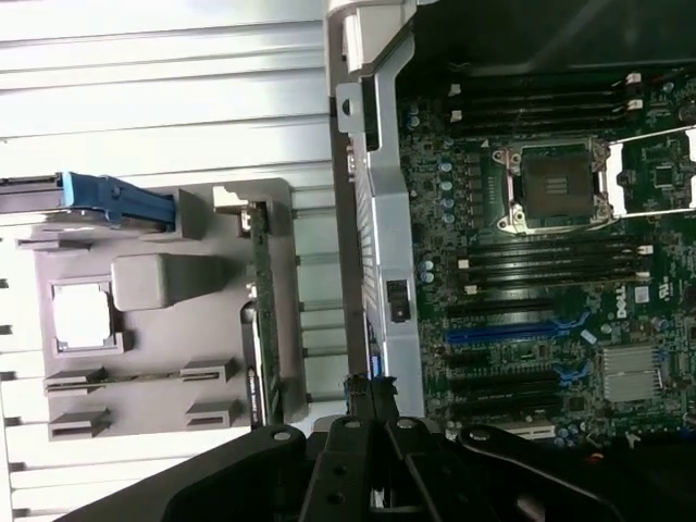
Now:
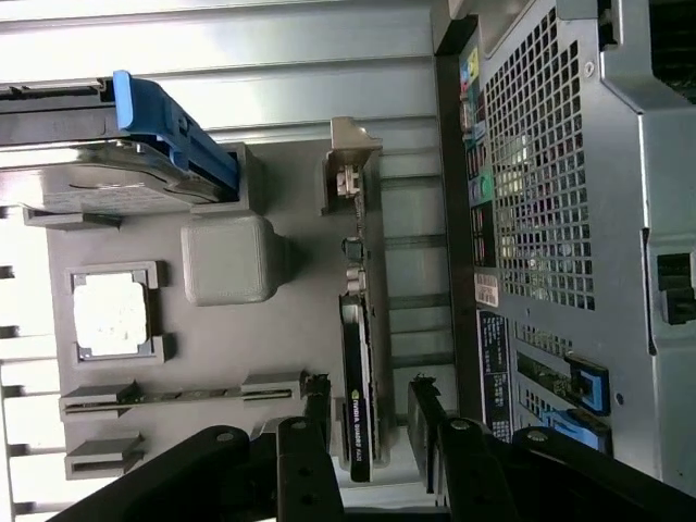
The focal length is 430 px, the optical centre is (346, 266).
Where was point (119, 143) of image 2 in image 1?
[68, 211]
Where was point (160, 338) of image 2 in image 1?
[120, 334]
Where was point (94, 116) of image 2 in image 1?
[52, 196]
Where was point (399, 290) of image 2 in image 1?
[311, 296]
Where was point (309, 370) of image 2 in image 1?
[237, 358]
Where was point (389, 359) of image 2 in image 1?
[300, 350]
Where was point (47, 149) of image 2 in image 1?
[25, 215]
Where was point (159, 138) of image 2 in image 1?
[94, 208]
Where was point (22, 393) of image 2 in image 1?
[15, 377]
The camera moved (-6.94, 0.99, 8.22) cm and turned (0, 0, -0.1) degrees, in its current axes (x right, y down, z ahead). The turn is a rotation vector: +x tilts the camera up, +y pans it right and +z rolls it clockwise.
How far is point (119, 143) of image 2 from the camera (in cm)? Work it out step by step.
In image 1: (68, 211)
Lens distortion: small
Without the rotation = (68, 211) rotated by (0, 0, 0.1) degrees = (68, 211)
Shift in y = 211 − 143 = 68 px
Pixels from centre = 211 − 266 = -55 px
Depth = (focal length × move down − pixels from centre × move ahead) ÷ shift = (430 × 0.99 − (-55) × 8.22) ÷ 68 = (425.7 − (-452.1)) ÷ 68 = 877.8 ÷ 68 = 12.9 cm
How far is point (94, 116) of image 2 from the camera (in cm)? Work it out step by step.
In image 1: (52, 196)
Lens distortion: small
Without the rotation = (52, 196) rotated by (0, 0, 0.1) degrees = (52, 195)
Shift in y = 195 − 116 = 79 px
Pixels from centre = 195 − 266 = -71 px
Depth = (focal length × move down − pixels from centre × move ahead) ÷ shift = (430 × 0.99 − (-71) × 8.22) ÷ 79 = (425.7 − (-583.62)) ÷ 79 = 1009.32 ÷ 79 = 12.8 cm
